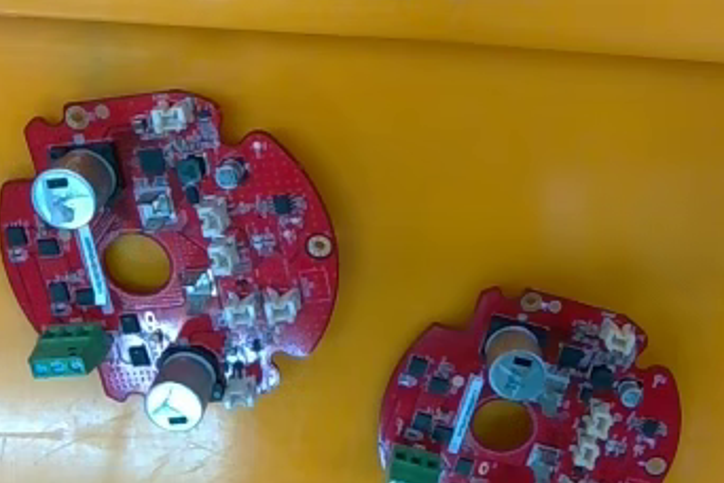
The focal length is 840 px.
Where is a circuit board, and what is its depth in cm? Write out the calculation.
Pixel: (248, 253)
Edge pixels: (1, 248), (335, 248)
Size in pixels = 335 - 1 = 334 px
Actual size ≈ 9.1 cm
Depth = focal length · actual size / size in pixels = 840 · 9.1 / 334 = 22.9 cm
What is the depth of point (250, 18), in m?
0.15
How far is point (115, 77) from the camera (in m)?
0.21
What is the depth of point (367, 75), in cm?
22.0
